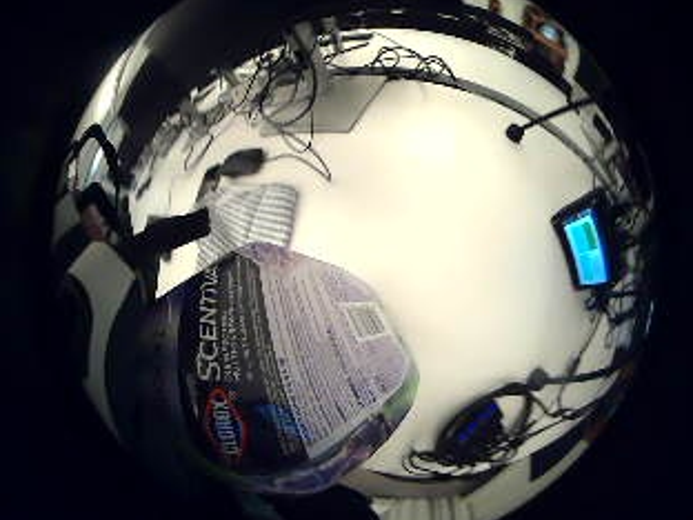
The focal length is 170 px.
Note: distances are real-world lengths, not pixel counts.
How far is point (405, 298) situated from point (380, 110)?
1.049ft

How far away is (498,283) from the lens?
0.512ft

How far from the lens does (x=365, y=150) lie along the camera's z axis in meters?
0.224

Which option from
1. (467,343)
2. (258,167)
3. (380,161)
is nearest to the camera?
(467,343)

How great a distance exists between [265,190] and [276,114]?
23.5cm

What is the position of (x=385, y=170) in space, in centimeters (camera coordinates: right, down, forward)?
(5.3, -12.5, 21.1)

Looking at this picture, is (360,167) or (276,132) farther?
(276,132)

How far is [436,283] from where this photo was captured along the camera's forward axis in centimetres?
17.7

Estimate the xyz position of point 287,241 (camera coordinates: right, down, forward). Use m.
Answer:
(-0.082, -0.026, 0.226)

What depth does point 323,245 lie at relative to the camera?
0.712 feet

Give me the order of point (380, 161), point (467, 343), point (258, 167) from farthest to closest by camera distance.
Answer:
point (258, 167)
point (380, 161)
point (467, 343)

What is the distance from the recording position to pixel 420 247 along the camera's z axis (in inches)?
7.35

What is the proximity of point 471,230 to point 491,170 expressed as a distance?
0.111m

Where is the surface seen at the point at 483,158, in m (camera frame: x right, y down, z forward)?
(0.203, -0.150, 0.175)

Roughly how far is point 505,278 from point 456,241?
8.3cm

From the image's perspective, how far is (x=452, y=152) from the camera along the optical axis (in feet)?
0.620

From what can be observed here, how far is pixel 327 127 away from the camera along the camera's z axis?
0.793ft

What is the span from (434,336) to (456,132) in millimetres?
305

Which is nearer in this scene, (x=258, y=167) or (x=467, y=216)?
(x=467, y=216)

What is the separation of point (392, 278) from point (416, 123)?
0.836 feet

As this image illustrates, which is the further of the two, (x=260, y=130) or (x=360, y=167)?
(x=260, y=130)

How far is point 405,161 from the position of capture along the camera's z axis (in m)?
0.205

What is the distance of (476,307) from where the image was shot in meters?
0.161
